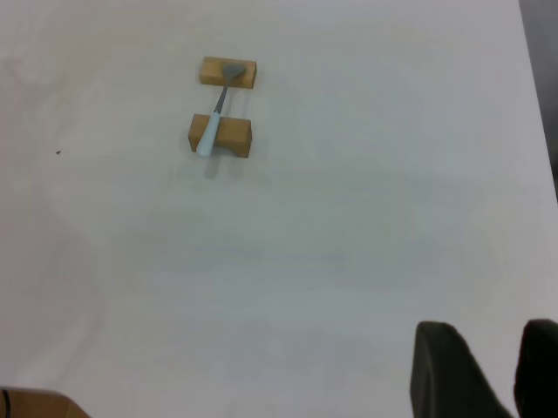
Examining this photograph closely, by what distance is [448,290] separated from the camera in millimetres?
492

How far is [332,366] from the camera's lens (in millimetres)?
460

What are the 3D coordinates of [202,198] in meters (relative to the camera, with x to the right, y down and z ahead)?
(-0.074, -0.016, 0.545)

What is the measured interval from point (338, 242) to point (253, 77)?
22.7cm

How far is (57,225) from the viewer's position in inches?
20.90

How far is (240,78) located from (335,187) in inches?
6.94

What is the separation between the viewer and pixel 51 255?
0.515m

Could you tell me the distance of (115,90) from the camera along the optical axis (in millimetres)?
617

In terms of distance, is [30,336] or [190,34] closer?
[30,336]

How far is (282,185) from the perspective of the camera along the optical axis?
55.1 cm

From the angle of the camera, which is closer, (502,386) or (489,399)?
(489,399)

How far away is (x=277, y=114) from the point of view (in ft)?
1.959

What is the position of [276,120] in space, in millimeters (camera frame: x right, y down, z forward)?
(2, -104, 593)

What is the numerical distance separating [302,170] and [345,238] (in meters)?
0.090

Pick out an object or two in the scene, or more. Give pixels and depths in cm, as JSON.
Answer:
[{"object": "spoon", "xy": [208, 135], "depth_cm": 54.4}]

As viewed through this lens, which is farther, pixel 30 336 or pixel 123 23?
pixel 123 23

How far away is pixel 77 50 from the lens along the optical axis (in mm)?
648

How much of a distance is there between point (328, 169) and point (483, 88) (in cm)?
21.2
